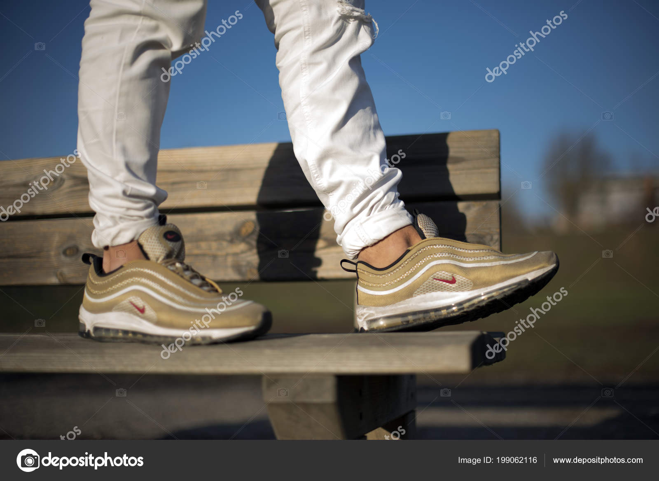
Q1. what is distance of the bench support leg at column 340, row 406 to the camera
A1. 0.896 m

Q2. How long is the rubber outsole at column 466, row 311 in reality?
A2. 0.284 m

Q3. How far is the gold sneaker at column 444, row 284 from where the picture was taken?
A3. 0.961 m

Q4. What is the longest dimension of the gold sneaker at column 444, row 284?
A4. 0.275 m

